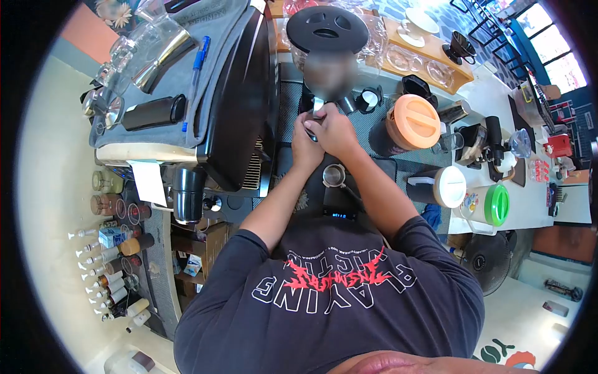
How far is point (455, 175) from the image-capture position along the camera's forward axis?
1.531 ft

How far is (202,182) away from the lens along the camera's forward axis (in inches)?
9.27

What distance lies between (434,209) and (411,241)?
443 millimetres

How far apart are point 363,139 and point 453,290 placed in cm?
60.0

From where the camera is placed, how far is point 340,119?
43.7 centimetres

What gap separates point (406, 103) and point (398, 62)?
274mm

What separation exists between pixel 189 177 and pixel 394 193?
1.318ft

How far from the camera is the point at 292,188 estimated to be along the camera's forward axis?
1.578ft

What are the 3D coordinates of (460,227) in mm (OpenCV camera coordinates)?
(714, 201, 700)

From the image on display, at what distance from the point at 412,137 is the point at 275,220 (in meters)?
0.40

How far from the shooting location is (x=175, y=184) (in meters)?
0.21

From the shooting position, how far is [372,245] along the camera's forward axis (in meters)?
0.34

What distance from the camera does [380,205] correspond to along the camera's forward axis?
41.4 centimetres

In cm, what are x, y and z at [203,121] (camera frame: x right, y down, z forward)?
(-11.7, -6.9, 17.5)

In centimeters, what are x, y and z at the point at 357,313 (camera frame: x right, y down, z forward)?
(5.4, 15.2, 18.6)

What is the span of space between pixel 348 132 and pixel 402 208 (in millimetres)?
215

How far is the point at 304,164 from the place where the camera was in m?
0.50

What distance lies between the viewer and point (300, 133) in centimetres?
51.0
